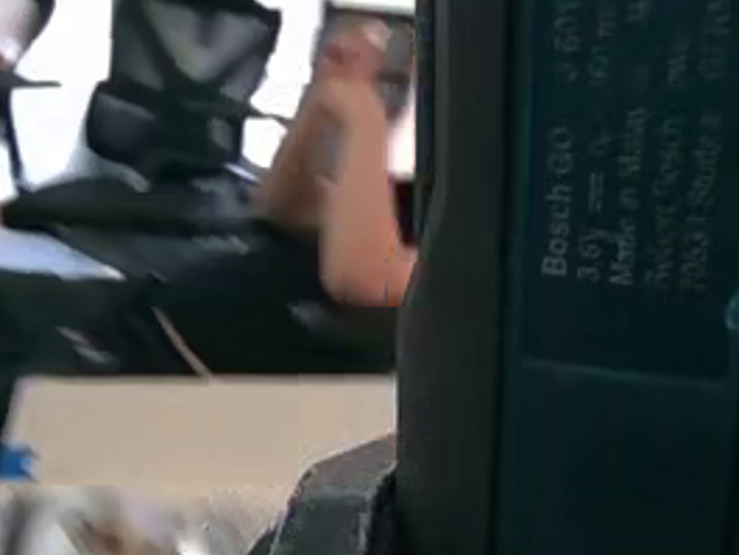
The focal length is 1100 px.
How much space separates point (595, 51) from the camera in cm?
6.0

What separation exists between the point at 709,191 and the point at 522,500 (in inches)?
0.88

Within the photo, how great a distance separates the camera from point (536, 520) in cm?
6.7

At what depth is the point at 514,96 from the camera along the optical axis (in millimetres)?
63

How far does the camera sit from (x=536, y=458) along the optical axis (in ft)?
0.218

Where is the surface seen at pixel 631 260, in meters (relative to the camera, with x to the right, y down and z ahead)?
(0.015, -0.001, 0.061)

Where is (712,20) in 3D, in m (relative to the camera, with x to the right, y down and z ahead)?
(0.018, -0.014, 0.058)

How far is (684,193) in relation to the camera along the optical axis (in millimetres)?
60

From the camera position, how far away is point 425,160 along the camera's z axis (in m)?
0.069

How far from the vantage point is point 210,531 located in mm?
353

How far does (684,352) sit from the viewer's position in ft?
0.201

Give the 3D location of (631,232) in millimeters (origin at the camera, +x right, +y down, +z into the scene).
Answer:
(15, -2, 61)

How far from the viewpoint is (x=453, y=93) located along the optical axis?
0.065 meters
